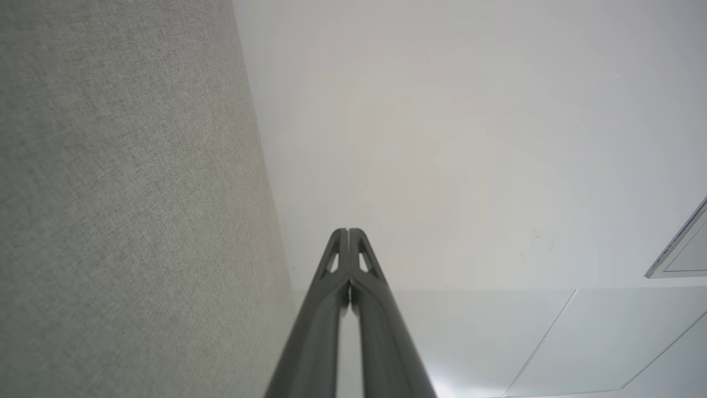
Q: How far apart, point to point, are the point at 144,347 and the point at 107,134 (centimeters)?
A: Estimated: 13.7 centimeters.
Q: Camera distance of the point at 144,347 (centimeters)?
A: About 17.1 centimeters from the camera.
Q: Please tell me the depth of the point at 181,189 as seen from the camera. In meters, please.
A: 0.207 meters from the camera.
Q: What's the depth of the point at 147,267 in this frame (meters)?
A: Its depth is about 0.174 meters.
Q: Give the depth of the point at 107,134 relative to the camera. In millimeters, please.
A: The camera is 148 millimeters from the point at 107,134.
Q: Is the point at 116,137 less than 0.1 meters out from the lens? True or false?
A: false
